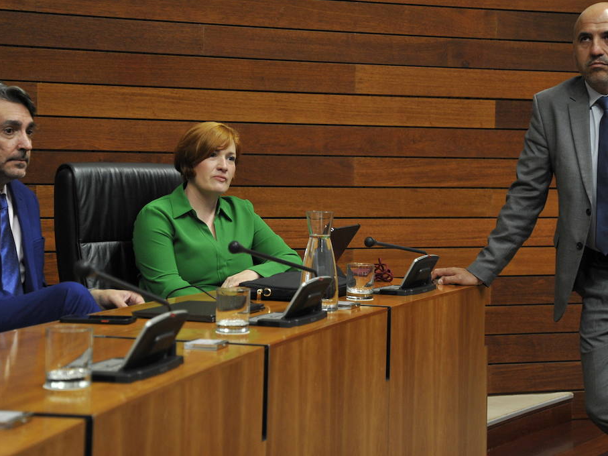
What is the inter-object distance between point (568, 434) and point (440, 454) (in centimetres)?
175

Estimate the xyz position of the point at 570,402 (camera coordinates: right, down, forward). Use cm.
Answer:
(121, 79, 391)

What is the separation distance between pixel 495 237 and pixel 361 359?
0.85 metres

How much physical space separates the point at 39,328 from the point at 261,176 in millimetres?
2102

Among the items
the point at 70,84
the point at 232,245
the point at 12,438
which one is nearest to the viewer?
the point at 12,438

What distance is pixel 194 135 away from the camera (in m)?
2.79

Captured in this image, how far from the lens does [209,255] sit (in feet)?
9.01

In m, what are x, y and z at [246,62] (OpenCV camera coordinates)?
(-0.24, -0.69, 3.63)

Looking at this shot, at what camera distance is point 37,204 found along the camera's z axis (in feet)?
8.44

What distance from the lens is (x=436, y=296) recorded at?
7.33ft

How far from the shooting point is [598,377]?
233cm

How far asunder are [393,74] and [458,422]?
1.88 metres

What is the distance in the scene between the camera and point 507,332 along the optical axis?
3.94 m

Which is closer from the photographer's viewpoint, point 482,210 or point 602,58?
point 602,58

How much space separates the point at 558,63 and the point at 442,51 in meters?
0.56

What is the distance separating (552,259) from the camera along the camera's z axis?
397 centimetres

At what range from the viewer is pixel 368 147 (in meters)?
3.79

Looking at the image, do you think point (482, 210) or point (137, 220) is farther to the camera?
point (482, 210)

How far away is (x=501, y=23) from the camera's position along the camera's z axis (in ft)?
12.7

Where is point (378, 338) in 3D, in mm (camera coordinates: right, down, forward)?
(167, 249, 1953)

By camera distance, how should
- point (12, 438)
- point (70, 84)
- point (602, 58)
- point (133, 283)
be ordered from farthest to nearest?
point (70, 84), point (133, 283), point (602, 58), point (12, 438)

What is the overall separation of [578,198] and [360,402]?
929 millimetres

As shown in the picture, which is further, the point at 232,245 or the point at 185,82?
the point at 185,82
